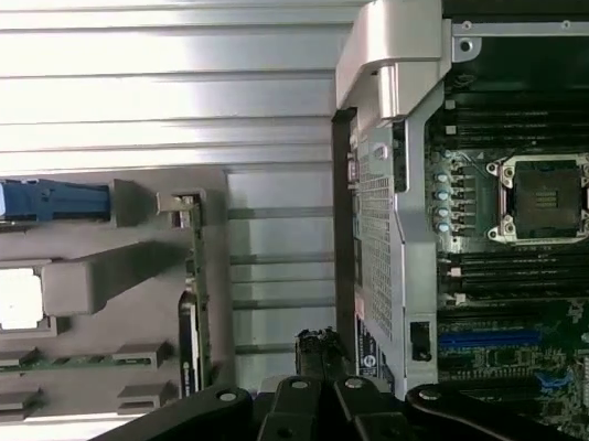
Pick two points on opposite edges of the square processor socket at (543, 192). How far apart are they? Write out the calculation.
Real size: about 7.4 cm
Endpoints: (543, 156), (543, 244)
Size in the image = 244 - 156 = 88 px
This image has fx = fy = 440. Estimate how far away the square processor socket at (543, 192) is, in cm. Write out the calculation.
Distance = focal length * real size / size in the image = 440 * 7.4 / 88 = 37.0 cm
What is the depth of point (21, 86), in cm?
37.0
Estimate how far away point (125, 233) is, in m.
0.369
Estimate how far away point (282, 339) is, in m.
0.382
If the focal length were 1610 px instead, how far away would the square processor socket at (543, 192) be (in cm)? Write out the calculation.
Distance = focal length * real size / size in the image = 1610 * 7.4 / 88 = 135.4 cm
